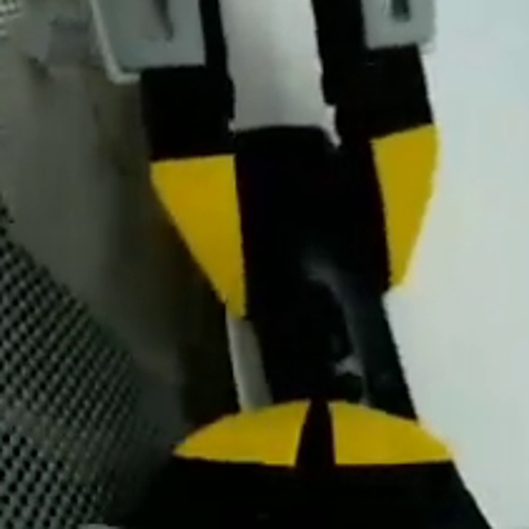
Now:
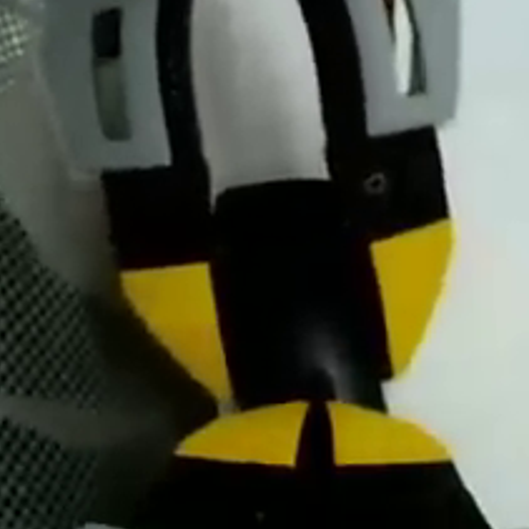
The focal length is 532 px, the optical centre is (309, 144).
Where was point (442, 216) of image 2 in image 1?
[428, 122]
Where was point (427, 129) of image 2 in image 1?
[412, 47]
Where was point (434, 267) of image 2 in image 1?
[424, 167]
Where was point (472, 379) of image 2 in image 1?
[464, 301]
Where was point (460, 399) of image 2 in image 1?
[454, 320]
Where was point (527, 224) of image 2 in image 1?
[504, 168]
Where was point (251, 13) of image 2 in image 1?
out of view
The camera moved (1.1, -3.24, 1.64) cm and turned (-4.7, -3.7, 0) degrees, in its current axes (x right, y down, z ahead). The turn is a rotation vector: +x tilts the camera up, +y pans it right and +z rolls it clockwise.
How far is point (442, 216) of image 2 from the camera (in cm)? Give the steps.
Same point in image 1: (428, 122)
Lens distortion: small
Corrected for the turn = (428, 122) rotated by (4.7, 3.7, 0) degrees = (466, 77)
Disparity in y = 77 - 216 = -139 px
Pixels from centre = 77 - 144 = -67 px
Depth = (focal length * move down - pixels from centre * move ahead) / disparity = (532 * (-3.24) - (-67) * 1.64) / (-139) = (-1723.68 - (-109.88)) / (-139) = -1613.8 / (-139) = 11.6 cm
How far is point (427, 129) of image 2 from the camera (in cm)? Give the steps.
Same point in image 1: (412, 47)
Lens distortion: small
Corrected for the turn = (412, 47) rotated by (4.7, 3.7, 0) degrees = (450, -1)
Disparity in y = -1 - 129 = -130 px
Pixels from centre = -1 - 144 = -145 px
Depth = (focal length * move down - pixels from centre * move ahead) / disparity = (532 * (-3.24) - (-145) * 1.64) / (-130) = (-1723.68 - (-237.8)) / (-130) = -1485.88 / (-130) = 11.4 cm
